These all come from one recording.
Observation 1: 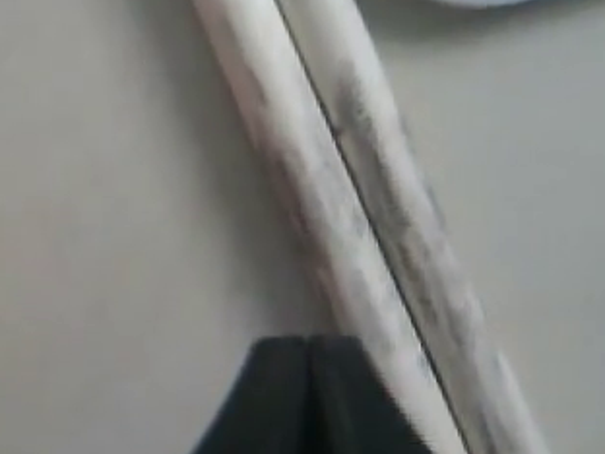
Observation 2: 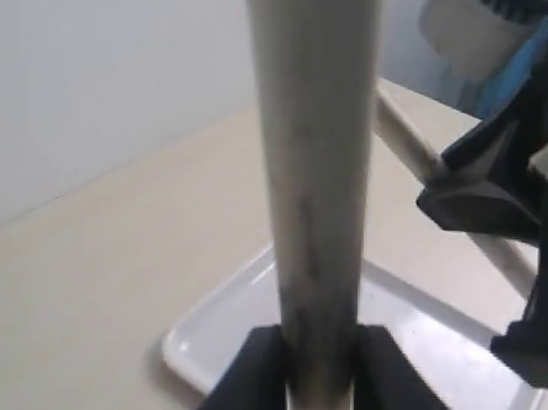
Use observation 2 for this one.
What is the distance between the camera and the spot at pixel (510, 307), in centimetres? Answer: about 52.4 centimetres
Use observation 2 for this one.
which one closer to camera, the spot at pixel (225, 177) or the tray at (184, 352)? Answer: the tray at (184, 352)
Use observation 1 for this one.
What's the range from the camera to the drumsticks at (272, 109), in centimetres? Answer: about 17.1 centimetres
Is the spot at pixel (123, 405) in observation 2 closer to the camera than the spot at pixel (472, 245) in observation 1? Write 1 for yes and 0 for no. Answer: 0
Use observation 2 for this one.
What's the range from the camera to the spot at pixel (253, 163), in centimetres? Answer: about 67.3 centimetres
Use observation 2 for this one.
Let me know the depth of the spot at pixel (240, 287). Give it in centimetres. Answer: about 51.9 centimetres
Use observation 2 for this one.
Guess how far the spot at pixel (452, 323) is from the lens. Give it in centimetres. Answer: about 50.1 centimetres
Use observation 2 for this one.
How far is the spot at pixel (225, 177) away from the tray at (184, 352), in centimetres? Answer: about 23.5 centimetres
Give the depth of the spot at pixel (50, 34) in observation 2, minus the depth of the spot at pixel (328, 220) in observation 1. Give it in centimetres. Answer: 34.1 centimetres
